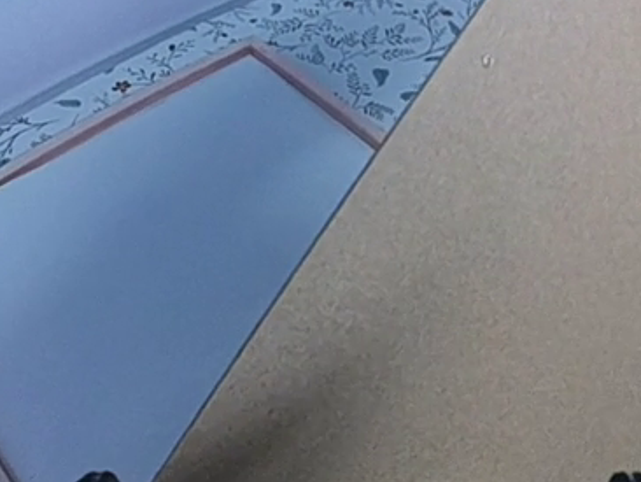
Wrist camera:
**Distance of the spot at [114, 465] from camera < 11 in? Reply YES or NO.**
NO

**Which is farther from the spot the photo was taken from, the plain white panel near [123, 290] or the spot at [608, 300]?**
The plain white panel near [123, 290] is more distant.

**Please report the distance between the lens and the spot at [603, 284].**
About 221 mm from the camera.

